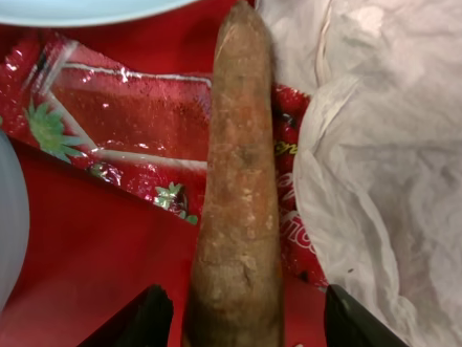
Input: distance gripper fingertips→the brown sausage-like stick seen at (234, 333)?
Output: 9 mm
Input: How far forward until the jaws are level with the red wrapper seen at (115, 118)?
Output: 27 mm
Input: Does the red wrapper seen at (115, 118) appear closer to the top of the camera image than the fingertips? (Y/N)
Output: Y
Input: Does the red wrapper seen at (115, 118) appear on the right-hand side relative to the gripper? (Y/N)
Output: N
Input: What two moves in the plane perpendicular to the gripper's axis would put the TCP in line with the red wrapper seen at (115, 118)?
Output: left: 38 mm, up: 45 mm
